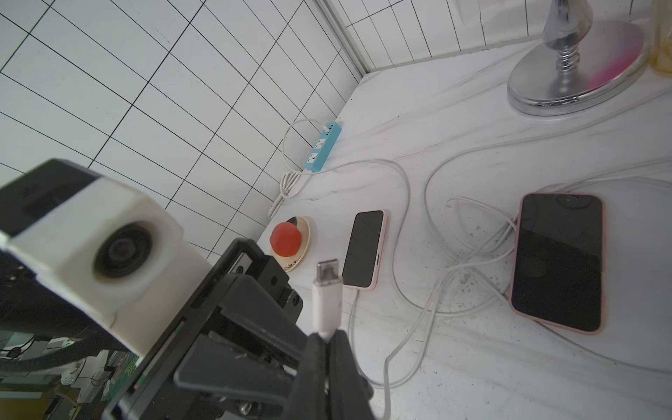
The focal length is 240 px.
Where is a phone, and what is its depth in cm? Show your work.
Location: (556, 295)
Edges: (555, 325), (559, 193)
Span in the image = sqrt((559 - 555)^2 + (325 - 193)^2) = 132 px
Actual span: about 15.1 cm
Distance from the camera = focal length * actual span / span in the image = 240 * 15.1 / 132 = 27.5 cm
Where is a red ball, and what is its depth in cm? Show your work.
Location: (285, 237)
Edges: (272, 232), (299, 246)
Span in the image = sqrt((299 - 272)^2 + (246 - 232)^2) = 30 px
Actual span: about 7.4 cm
Distance from the camera = focal length * actual span / span in the image = 240 * 7.4 / 30 = 59.2 cm
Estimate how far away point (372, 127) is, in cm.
64.5
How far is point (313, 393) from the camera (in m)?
0.063
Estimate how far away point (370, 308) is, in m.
0.405
